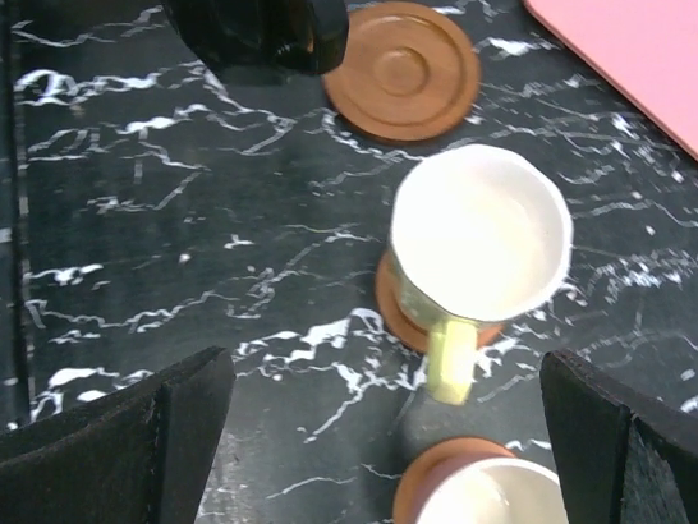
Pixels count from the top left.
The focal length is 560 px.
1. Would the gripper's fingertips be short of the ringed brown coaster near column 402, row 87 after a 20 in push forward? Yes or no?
No
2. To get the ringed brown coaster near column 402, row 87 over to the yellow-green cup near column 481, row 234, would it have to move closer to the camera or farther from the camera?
closer
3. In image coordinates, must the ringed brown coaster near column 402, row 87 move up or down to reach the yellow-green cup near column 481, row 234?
down
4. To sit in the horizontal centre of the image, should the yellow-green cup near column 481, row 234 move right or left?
left
